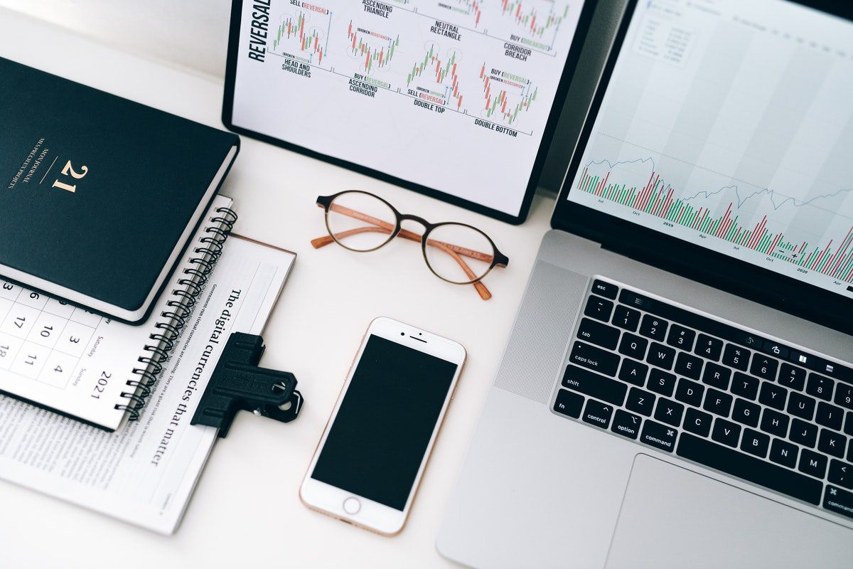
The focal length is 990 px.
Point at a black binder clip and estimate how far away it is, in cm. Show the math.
Location: (247, 387)
Edge pixels: (201, 396), (295, 380)
Apparent span = √((295 - 201)² + (396 - 380)²) = 95 px
Actual span ≈ 6.0 cm
Depth = focal length · actual span / apparent span = 990 · 6.0 / 95 = 62.5 cm
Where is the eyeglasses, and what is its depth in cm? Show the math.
Location: (436, 242)
Edge pixels: (318, 205), (506, 265)
Apparent span = √((506 - 318)² + (265 - 205)²) = 197 px
Actual span ≈ 13.9 cm
Depth = focal length · actual span / apparent span = 990 · 13.9 / 197 = 69.9 cm
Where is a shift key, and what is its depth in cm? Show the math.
Location: (594, 385)
Edge pixels: (563, 375), (624, 396)
Apparent span = √((624 - 563)² + (396 - 375)²) = 65 px
Actual span ≈ 4.2 cm
Depth = focal length · actual span / apparent span = 990 · 4.2 / 65 = 64.0 cm
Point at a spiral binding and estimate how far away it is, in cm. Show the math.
Location: (176, 311)
Edge pixels: (129, 419), (229, 209)
Apparent span = √((229 - 129)² + (419 - 209)²) = 233 px
Actual span ≈ 15.2 cm
Depth = focal length · actual span / apparent span = 990 · 15.2 / 233 = 64.6 cm
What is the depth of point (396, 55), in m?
0.663
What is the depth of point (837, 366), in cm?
65.9
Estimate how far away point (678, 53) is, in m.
0.594
